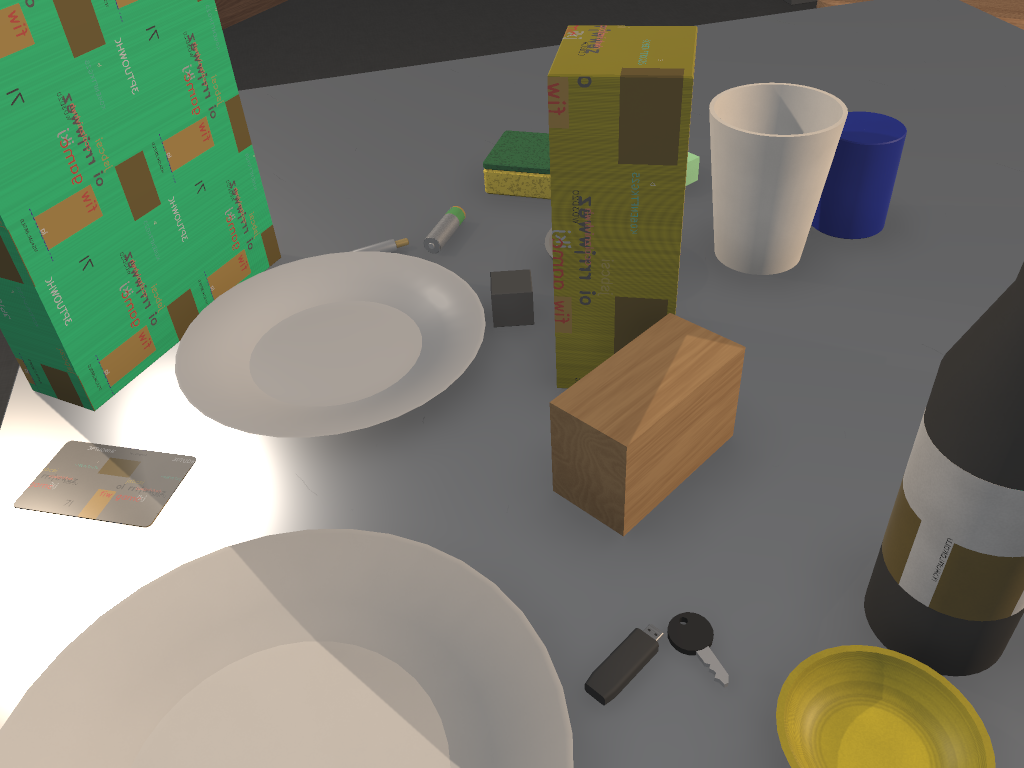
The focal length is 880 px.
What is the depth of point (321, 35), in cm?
326.3
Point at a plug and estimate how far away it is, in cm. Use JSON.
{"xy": [623, 664], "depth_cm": 38.5}
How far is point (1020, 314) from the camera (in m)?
0.289
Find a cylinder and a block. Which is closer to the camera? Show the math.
Cylinder: pixel (861, 177), depth ≈ 62.2 cm
Block: pixel (644, 420), depth ≈ 42.2 cm
Compare the depths: 42.2 < 62.2
Closer: block
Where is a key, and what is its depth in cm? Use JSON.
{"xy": [696, 642], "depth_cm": 39.6}
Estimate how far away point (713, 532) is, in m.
0.449
